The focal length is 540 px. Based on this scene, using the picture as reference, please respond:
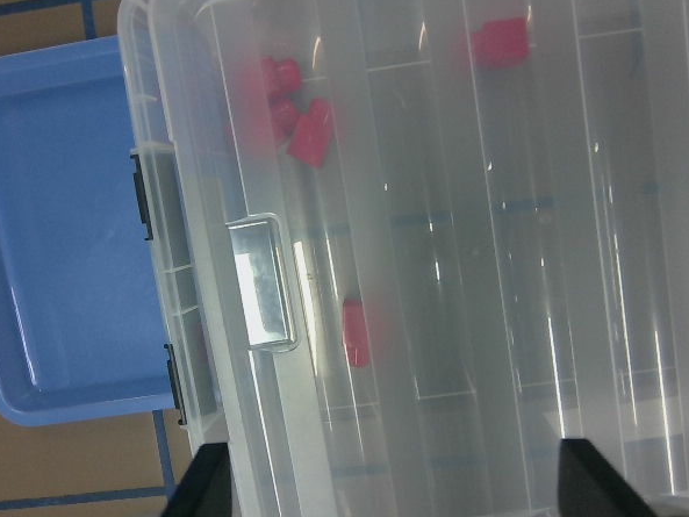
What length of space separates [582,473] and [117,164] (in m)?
0.464

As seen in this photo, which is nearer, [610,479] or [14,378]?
[610,479]

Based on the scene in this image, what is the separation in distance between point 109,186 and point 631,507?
48.2 cm

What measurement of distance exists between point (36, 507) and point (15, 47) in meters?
0.442

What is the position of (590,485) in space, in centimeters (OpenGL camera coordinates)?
(5.7, -5.2, -12.3)

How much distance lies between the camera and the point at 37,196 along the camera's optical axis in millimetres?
496

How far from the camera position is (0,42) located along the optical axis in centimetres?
48.3

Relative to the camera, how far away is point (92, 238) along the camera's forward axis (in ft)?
1.632

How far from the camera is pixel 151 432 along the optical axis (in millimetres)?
520

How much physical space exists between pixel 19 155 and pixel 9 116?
0.035 m

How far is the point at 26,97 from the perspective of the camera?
48.5 centimetres

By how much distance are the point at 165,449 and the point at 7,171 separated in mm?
298

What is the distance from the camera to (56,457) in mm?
530

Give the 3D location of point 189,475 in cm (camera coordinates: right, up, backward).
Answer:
(-3.6, -5.1, -12.7)

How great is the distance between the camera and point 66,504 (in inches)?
21.10

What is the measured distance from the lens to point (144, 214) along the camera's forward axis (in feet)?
0.993

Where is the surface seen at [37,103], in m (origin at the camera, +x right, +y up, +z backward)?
(-0.276, 0.139, -0.486)

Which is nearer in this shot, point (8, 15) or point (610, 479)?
point (610, 479)

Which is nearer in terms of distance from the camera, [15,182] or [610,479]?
[610,479]

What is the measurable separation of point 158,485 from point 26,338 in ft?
0.621

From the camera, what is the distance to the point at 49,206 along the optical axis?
0.497 metres
